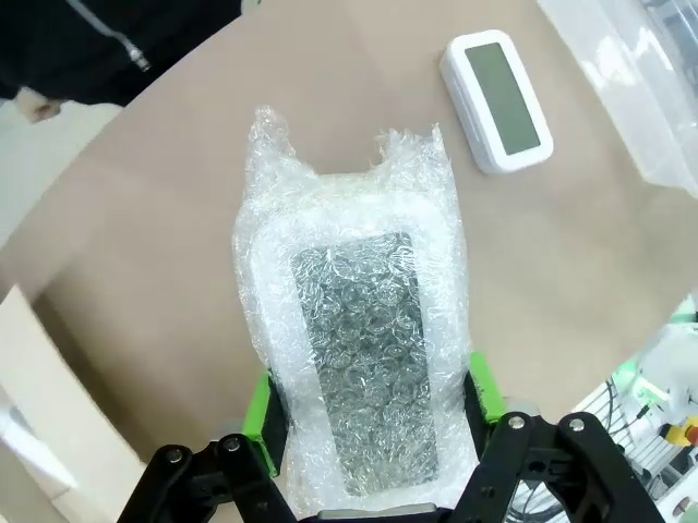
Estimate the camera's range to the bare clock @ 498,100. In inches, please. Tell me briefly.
Looks like 12.8 inches.
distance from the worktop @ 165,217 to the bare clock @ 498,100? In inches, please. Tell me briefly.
approx 13.6 inches
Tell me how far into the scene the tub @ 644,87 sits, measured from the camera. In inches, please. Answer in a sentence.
The camera is 10.6 inches from the tub @ 644,87.
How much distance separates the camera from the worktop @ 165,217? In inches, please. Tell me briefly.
Estimated at 14.8 inches.
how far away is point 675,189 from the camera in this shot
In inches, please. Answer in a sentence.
The camera is 15.3 inches from point 675,189.
